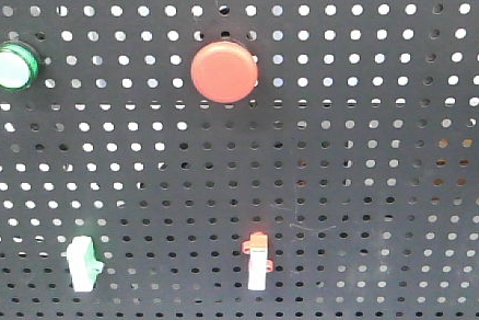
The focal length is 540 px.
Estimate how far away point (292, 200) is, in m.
0.38
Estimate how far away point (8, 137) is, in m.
0.36
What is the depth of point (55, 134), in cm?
35.6
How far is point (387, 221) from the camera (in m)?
0.39
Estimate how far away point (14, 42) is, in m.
0.33
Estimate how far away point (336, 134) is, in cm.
35.7
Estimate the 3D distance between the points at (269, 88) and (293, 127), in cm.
3.3
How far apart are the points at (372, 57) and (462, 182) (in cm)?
11.9
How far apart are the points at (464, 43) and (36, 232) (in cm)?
32.6
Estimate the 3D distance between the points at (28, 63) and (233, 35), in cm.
12.2
